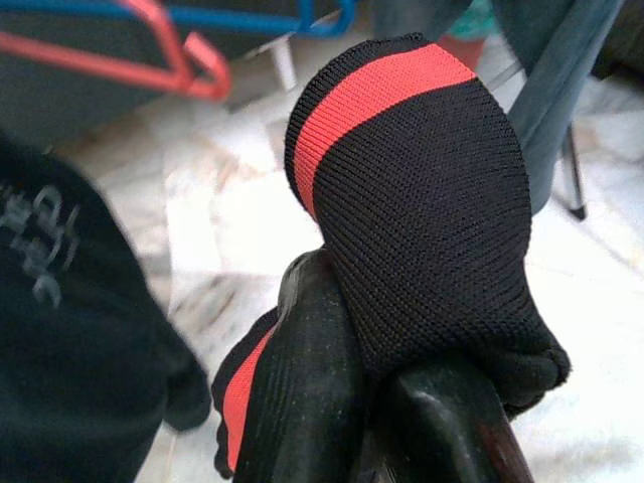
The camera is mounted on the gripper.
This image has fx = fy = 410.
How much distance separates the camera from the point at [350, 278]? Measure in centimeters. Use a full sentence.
The point at [350, 278] sits 6.2 cm from the camera.
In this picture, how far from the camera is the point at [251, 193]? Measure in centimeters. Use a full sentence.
The distance between the lens and the point at [251, 193] is 107.3 cm.
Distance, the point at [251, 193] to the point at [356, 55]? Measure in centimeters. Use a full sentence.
The distance separating the point at [251, 193] and the point at [356, 55] is roughly 102.2 cm.
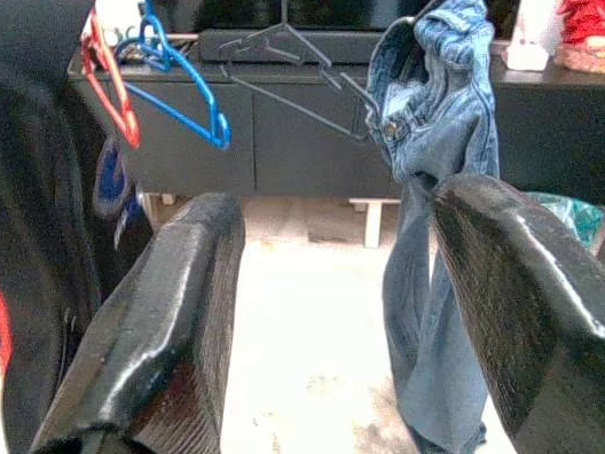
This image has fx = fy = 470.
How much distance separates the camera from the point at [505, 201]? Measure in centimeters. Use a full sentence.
The point at [505, 201] sits 7.7 cm from the camera.
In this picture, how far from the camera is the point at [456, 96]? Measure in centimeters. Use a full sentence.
The distance between the lens and the point at [456, 96] is 48.5 cm.
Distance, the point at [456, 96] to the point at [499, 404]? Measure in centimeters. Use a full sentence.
The distance separating the point at [456, 96] and the point at [499, 404] is roughly 45.9 cm.
